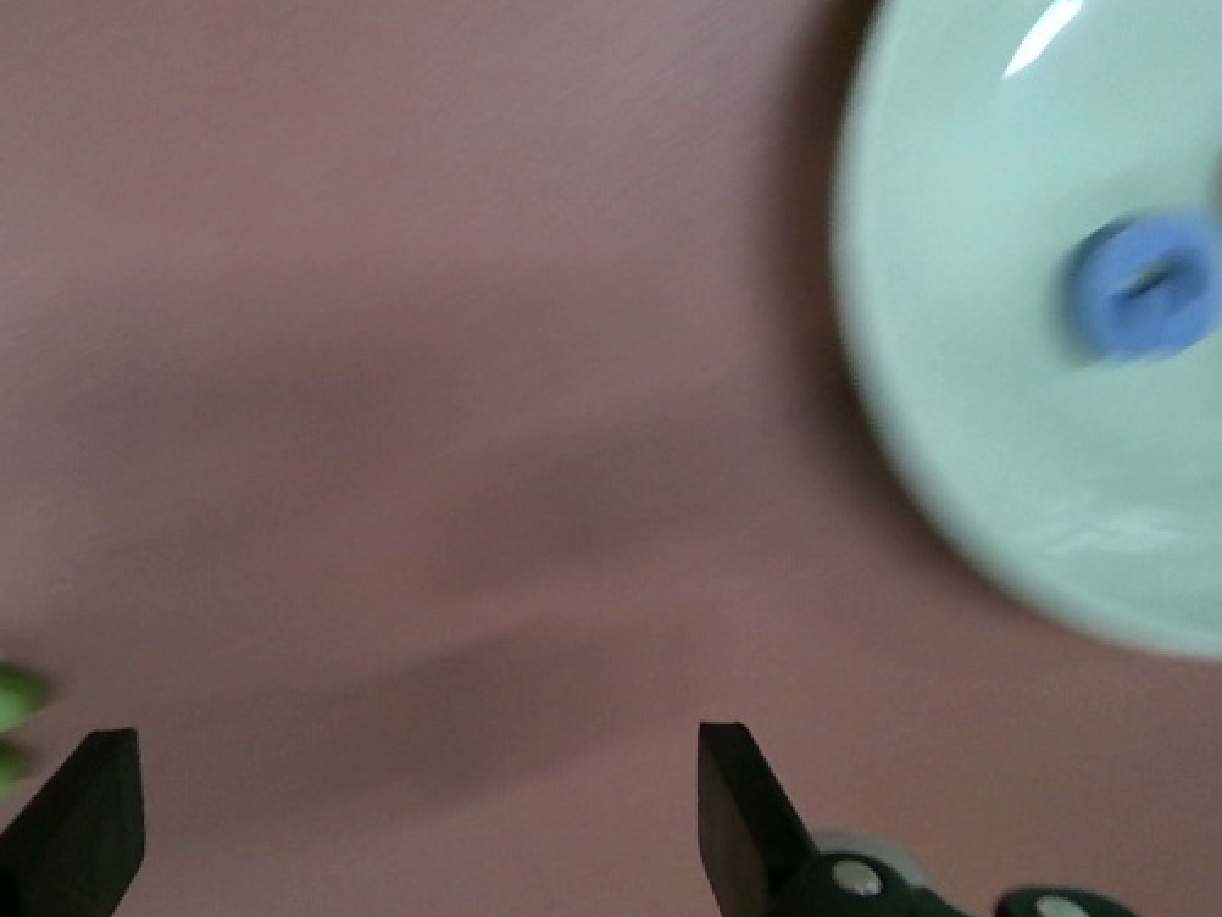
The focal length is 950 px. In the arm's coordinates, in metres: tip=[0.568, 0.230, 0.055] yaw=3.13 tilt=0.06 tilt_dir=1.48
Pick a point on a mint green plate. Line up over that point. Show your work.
Mint green plate: pixel (1057, 79)
Going straight down, the gripper lands at: (434, 607)
Offset right in the image ≈ 0.135 m
Offset up in the image ≈ 0.118 m
Image right, in the arm's axes = (cos(yaw), sin(yaw)) = (cos(3.13), sin(3.13)) = (-1.000, 0.012)
Image up, in the arm's axes = (-sin(yaw), cos(yaw)) = (-0.012, -1.000)
Move = offset right · image right + offset up · image up = 0.135 · (-1.000, 0.012) + 0.118 · (-0.012, -1.000) = (-0.136, -0.116) m
Goal = tip + move = (0.568, 0.230) + (-0.136, -0.116) = (0.432, 0.114) m
Distance to move = √((-0.136)² + (-0.116)²) = 0.179 m
Lined up before the move (within 0.02 m)? 0.179 ≥ 0.02, so no
